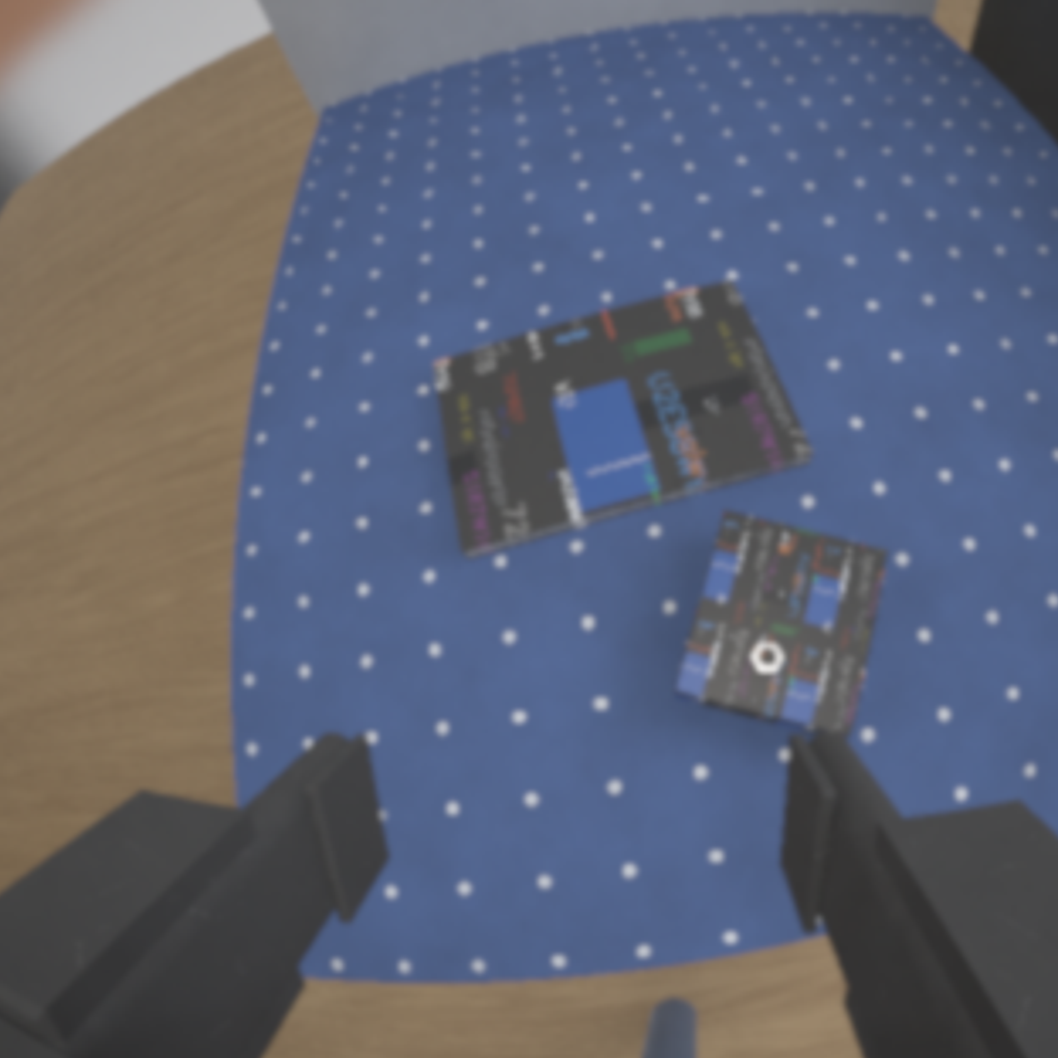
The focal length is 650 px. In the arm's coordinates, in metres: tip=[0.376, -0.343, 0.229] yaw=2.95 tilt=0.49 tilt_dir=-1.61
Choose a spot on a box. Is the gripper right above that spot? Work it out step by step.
Box: pixel (785, 612)
Where the gripper would land: (661, 783)
Gap right in the picture: about 0.063 m
Gap up in the picture: about 0.079 m
Picture right, in the arm's axes = (cos(yaw), sin(yaw)) = (cos(2.95), sin(2.95)) = (-0.982, 0.190)
Picture up, in the arm's axes = (-sin(yaw), cos(yaw)) = (-0.190, -0.982)
Move = gap right * picture right + gap up * picture up = 0.063 * (-0.982, 0.190) + 0.079 * (-0.190, -0.982) = (-0.077, -0.066) m
Goal = tip + move = (0.376, -0.343) + (-0.077, -0.066) = (0.299, -0.409) m
Length of the move = sqrt((-0.077)^2 + (-0.066)^2) = 0.101 m
Lined up (within 0.02 m)? 0.101 >= 0.02, so no
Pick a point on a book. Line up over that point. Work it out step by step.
Book: pixel (612, 418)
Where the gripper would land: (661, 783)
Gap right in the picture: about -0.022 m
Gap up in the picture: about 0.204 m
Picture right, in the arm's axes = (cos(yaw), sin(yaw)) = (cos(2.95), sin(2.95)) = (-0.982, 0.190)
Picture up, in the arm's axes = (-sin(yaw), cos(yaw)) = (-0.190, -0.982)
Move = gap right * picture right + gap up * picture up = -0.022 * (-0.982, 0.190) + 0.204 * (-0.190, -0.982) = (-0.017, -0.205) m
Goal = tip + move = (0.376, -0.343) + (-0.017, -0.205) = (0.359, -0.548) m
Length of the move = sqrt((-0.017)^2 + (-0.205)^2) = 0.206 m
Lined up before the move (within 0.02 m)? 0.206 >= 0.02, so no
